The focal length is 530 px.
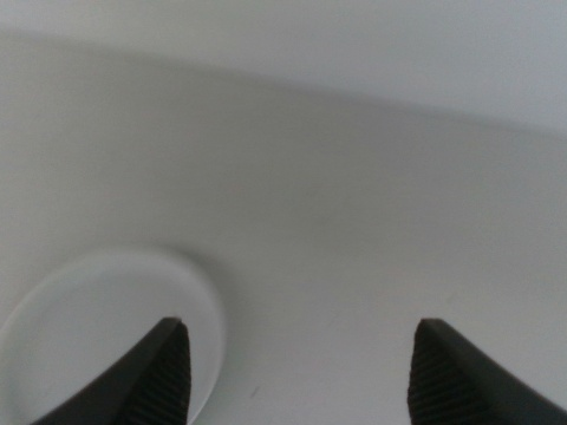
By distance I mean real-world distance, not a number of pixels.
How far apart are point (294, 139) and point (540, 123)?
260 mm

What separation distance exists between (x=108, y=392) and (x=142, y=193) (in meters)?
0.48

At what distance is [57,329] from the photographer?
0.46 meters

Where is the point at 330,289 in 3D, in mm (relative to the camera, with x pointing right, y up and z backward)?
(42, -70, -482)

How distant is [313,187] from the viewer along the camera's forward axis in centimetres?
55.4

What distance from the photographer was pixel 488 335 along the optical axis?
452mm

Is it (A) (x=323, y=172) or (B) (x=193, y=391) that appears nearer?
(B) (x=193, y=391)

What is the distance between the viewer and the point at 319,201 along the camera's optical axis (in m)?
0.54

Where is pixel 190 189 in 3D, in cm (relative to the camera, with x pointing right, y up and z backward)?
(-9.6, 2.4, -55.1)

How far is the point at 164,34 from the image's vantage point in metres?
0.62

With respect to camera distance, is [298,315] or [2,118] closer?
[298,315]

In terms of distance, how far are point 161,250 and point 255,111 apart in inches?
8.21

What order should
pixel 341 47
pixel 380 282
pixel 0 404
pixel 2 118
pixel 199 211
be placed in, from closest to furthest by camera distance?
pixel 0 404, pixel 380 282, pixel 199 211, pixel 341 47, pixel 2 118

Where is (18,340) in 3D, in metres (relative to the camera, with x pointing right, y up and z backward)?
(-0.227, -0.110, -0.452)

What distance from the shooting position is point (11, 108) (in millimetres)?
638

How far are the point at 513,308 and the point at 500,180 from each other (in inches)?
5.76

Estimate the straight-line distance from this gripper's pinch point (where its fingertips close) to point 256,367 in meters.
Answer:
0.34

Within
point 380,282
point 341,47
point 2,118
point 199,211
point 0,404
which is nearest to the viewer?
point 0,404

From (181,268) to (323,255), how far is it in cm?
13.3

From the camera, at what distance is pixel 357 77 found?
0.59 meters

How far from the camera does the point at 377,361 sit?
441 mm

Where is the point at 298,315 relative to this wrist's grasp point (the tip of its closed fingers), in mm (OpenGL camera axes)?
(9, -58, -349)

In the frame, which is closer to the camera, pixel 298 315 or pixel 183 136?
pixel 298 315

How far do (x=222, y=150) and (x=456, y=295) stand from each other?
282 millimetres

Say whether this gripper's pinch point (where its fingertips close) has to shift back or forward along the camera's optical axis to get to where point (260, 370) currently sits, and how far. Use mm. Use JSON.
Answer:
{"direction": "forward", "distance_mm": 320}

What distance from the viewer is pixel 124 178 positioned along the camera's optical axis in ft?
1.85

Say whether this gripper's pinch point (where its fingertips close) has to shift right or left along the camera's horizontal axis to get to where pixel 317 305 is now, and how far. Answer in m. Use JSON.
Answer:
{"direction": "right", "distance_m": 0.026}
